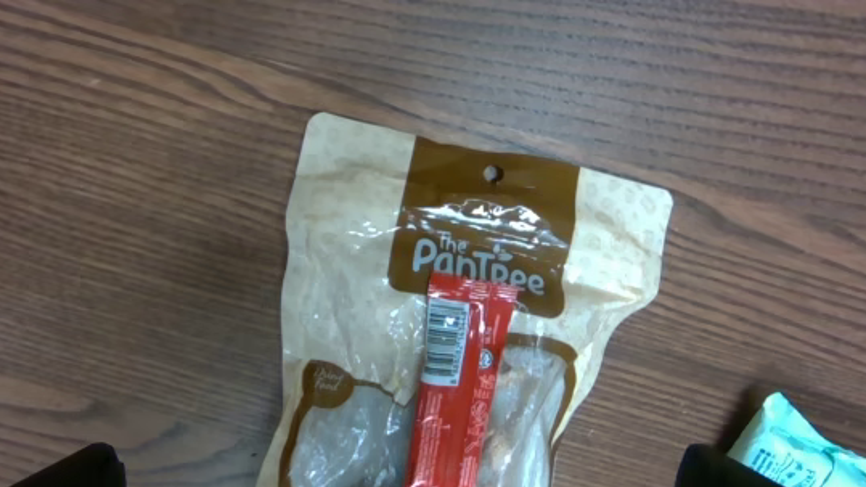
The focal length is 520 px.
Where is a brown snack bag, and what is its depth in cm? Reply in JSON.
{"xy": [412, 206], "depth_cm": 20.2}
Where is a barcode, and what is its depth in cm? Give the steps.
Pixel: (447, 312)
Edge pixels: (441, 384), (449, 300)
Size in pixels = √((449 - 441)² + (384 - 300)²) = 84 px
Real size ≈ 3.2 cm
Distance from the camera = focal length × real size / size in pixels = 520 × 3.2 / 84 = 19.8 cm
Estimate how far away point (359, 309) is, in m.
0.204
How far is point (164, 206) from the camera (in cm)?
22.1
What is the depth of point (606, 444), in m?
0.242
